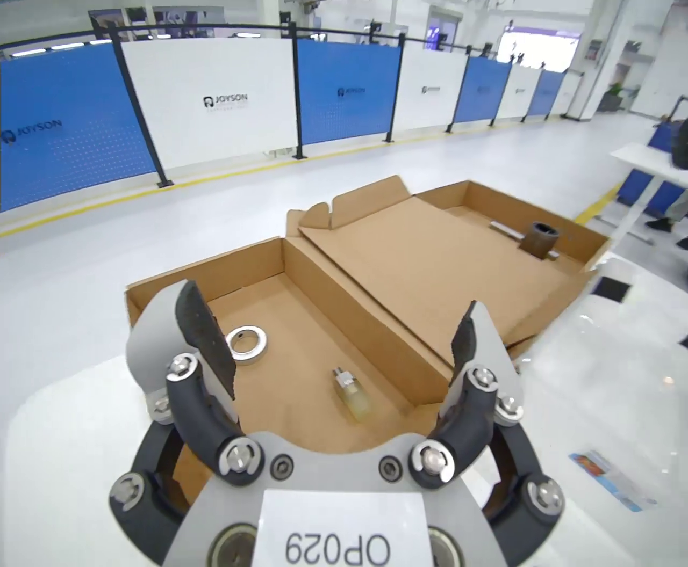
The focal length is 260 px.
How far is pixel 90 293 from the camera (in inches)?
51.88

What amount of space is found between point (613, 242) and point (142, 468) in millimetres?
679

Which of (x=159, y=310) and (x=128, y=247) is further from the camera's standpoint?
(x=128, y=247)

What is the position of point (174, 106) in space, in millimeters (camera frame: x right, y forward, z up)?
(-1328, 2056, 1527)

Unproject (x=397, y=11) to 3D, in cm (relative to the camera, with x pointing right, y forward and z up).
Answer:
(99.5, 368.1, 431.0)

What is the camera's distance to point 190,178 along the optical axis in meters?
2.422

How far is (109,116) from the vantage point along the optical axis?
74.17 inches

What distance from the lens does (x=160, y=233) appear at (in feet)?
5.761

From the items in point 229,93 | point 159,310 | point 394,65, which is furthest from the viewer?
point 394,65

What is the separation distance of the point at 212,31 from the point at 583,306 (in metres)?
3.031

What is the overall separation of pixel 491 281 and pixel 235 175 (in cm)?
271.6

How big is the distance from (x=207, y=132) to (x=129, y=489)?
115.57 inches

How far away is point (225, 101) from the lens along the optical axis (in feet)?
7.325

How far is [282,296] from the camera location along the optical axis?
388mm

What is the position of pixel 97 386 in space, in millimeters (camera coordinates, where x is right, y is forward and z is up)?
(-264, 272, -110)

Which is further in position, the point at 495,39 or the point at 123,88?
the point at 495,39

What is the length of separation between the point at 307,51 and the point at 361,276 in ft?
9.997

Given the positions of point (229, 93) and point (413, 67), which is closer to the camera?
point (229, 93)

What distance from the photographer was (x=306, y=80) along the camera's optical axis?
2.522m

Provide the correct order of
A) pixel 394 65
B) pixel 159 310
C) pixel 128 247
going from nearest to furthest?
pixel 159 310
pixel 128 247
pixel 394 65

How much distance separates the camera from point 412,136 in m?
3.911

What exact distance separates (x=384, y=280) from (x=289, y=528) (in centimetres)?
31.1

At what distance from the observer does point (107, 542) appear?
178mm
